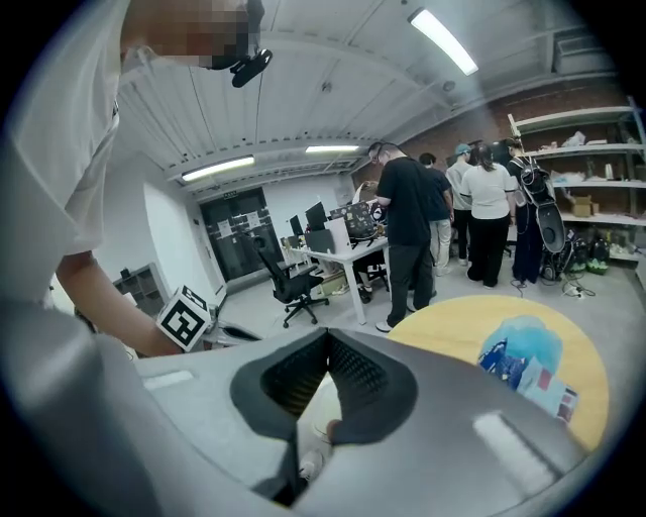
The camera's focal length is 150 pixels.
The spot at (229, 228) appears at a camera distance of 3.968 m.
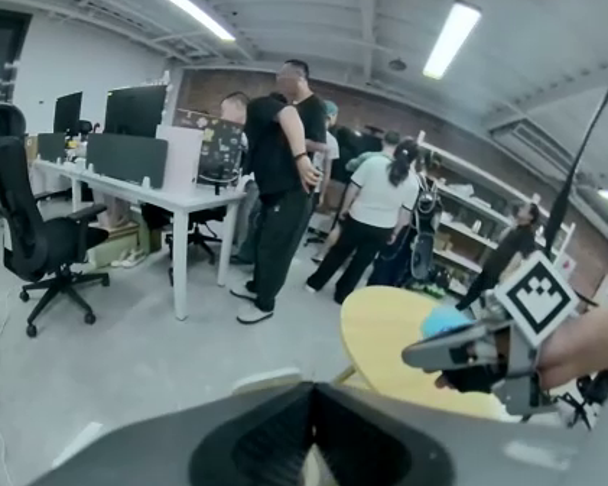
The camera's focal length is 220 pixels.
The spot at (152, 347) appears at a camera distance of 0.963 m.
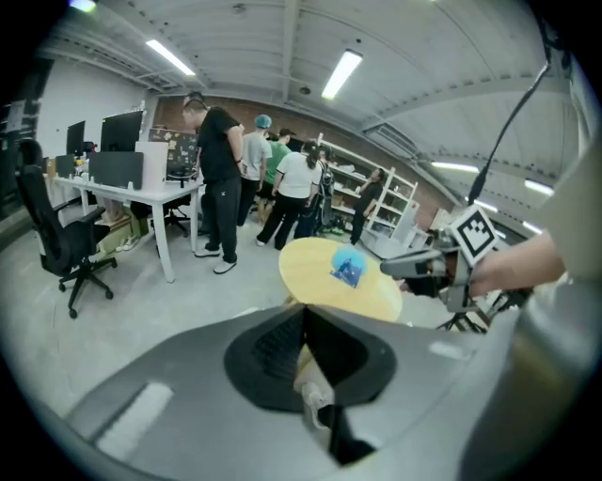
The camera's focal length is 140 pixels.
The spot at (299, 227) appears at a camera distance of 2.325 m.
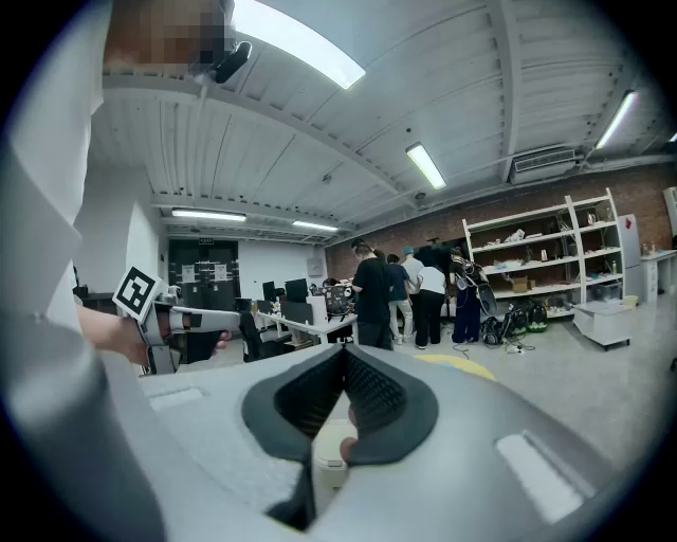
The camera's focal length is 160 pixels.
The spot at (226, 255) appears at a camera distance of 3.946 m.
